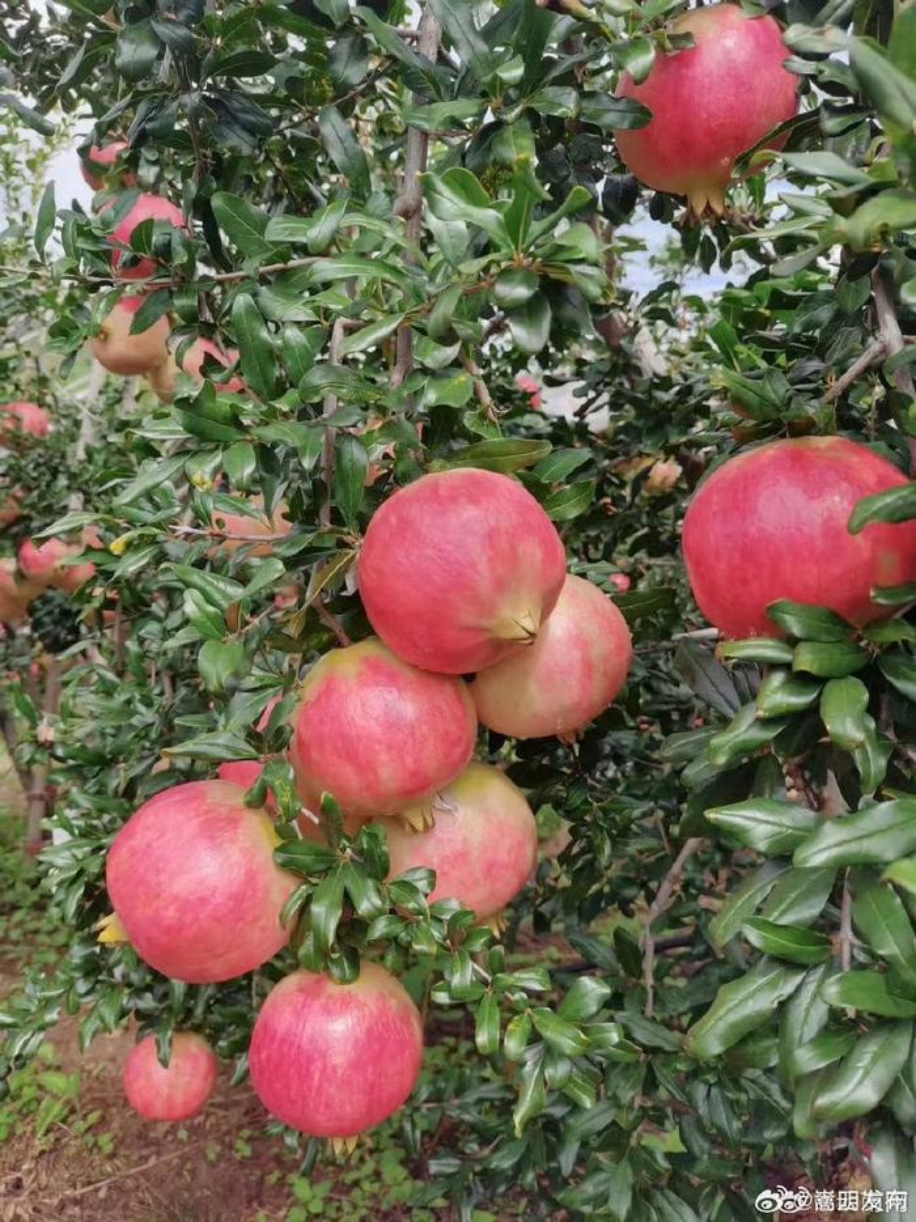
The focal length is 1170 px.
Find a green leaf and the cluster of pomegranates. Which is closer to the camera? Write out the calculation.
Green leaf: at (742, 1008), depth ≈ 44.7 cm
Cluster of pomegranates: at (385, 772), depth ≈ 53.8 cm
Comparison: 44.7 < 53.8
Closer to the camera: green leaf
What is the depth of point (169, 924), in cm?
55.2
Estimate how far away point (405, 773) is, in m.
0.54
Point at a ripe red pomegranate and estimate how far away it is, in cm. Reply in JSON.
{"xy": [461, 569], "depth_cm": 52.4}
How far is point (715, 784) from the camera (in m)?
0.55
